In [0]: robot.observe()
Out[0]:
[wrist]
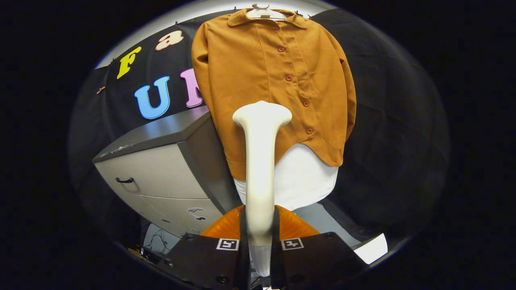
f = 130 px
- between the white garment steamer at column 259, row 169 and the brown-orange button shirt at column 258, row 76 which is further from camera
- The brown-orange button shirt.
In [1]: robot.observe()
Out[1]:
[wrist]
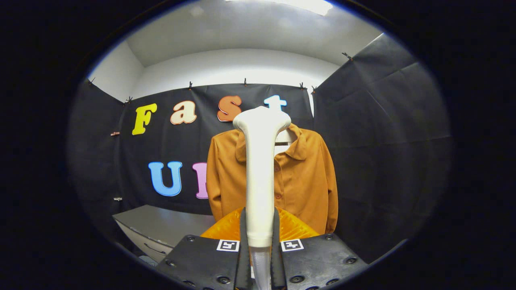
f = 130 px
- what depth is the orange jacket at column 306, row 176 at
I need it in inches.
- About 16.0 inches.
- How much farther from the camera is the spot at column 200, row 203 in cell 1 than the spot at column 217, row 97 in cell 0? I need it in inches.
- 22.2 inches.
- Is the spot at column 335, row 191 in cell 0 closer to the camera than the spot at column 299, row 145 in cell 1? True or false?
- False.
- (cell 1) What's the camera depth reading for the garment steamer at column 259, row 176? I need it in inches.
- About 5.0 inches.
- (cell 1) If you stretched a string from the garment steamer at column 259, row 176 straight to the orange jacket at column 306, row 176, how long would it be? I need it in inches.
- About 12.8 inches.
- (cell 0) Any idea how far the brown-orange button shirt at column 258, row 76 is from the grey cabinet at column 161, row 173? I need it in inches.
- About 12.7 inches.
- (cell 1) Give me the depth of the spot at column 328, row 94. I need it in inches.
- About 36.8 inches.
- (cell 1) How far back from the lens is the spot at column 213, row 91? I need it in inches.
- About 38.4 inches.
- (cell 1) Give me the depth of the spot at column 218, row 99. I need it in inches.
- About 38.3 inches.
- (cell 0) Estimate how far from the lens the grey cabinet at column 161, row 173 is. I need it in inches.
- About 8.4 inches.
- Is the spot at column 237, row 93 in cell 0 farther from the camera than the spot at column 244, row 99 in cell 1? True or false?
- False.
